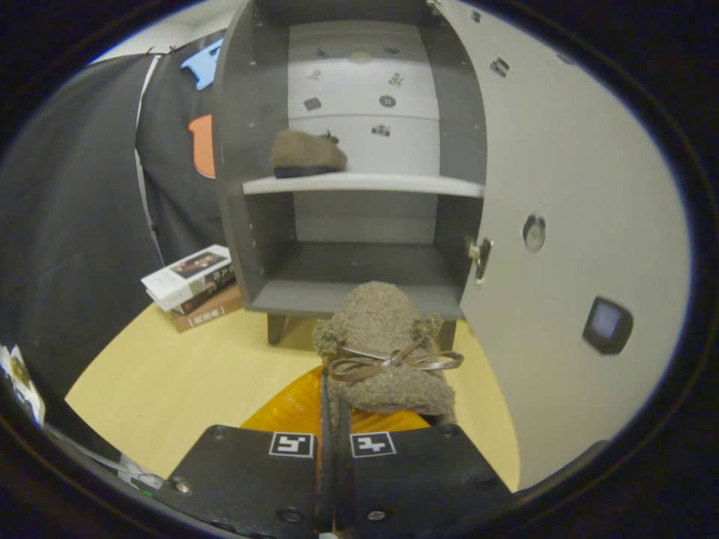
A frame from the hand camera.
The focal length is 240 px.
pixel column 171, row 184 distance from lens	24 in
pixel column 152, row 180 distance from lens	23 in
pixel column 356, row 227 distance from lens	23 in
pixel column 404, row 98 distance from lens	16 in
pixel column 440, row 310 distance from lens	15 in
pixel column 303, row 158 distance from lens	12 in
